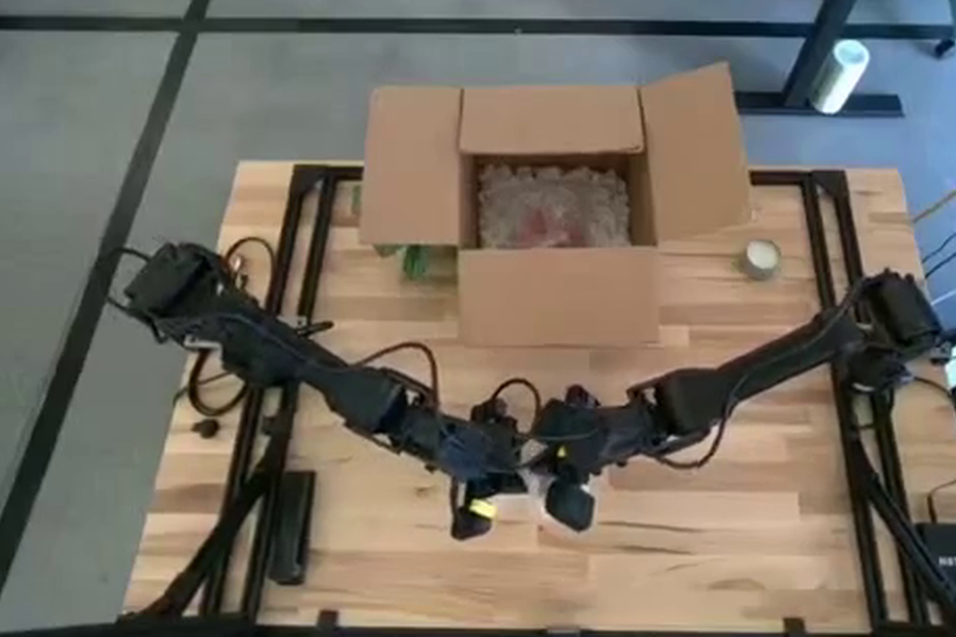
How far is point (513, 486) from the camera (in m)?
0.868
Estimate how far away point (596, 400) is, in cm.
89.2
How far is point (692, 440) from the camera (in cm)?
72.9
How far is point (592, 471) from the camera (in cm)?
82.4
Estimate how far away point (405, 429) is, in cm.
74.2
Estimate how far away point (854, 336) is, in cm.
65.7
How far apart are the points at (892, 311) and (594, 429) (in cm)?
33.3
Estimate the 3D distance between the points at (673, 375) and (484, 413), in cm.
27.4
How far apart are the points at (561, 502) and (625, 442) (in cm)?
11.7
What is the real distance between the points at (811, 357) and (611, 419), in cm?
21.3
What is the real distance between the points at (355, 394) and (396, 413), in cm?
5.4
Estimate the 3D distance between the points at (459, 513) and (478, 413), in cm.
13.7
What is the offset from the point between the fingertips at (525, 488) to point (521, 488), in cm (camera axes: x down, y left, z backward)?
-0.5, 0.5, 1.5
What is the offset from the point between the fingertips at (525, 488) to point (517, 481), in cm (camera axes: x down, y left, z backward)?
-1.4, 1.0, 1.9
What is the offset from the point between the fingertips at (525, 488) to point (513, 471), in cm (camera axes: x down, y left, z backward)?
-2.8, 1.5, 2.0
